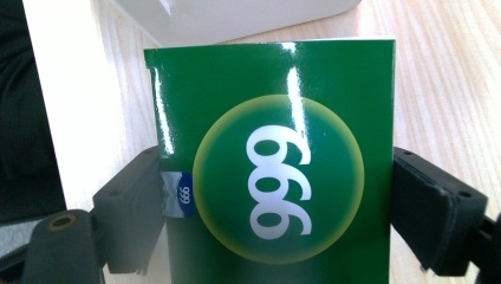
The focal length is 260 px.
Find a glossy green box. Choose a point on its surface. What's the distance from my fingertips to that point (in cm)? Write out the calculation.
Where the fingertips would meet: pixel (270, 156), depth ≈ 11.2 cm
Glossy green box: pixel (273, 109), depth ≈ 7.7 cm
Forward = object depth - fingertip depth = 7.7 - 11.2 = -3.5 cm
Right of the fingertips ≈ -0.2 cm
Down from the fingertips ≈ -1.6 cm
Straight-line distance = √(forward² + right² + down²) = √((-3.5)² + (-0.2)² + (-1.6)²) = 3.9 cm
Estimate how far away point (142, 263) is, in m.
0.07
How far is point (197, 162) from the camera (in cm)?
8.0
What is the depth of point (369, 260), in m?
0.09
